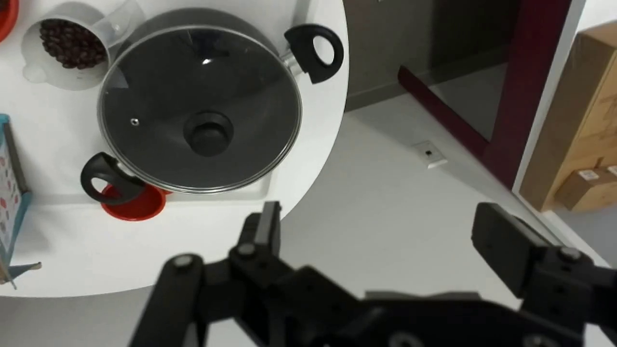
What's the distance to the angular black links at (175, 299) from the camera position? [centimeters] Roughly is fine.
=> Approx. 9 centimeters
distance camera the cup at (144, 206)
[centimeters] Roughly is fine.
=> Approx. 57 centimeters
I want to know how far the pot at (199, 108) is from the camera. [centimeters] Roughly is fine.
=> Approx. 42 centimeters
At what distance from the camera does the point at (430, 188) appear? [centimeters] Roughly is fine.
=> Approx. 103 centimeters
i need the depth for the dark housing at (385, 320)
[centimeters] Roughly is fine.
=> Approx. 8 centimeters
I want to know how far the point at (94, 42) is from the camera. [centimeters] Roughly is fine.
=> Approx. 41 centimeters
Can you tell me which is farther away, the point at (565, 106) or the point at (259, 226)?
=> The point at (565, 106)
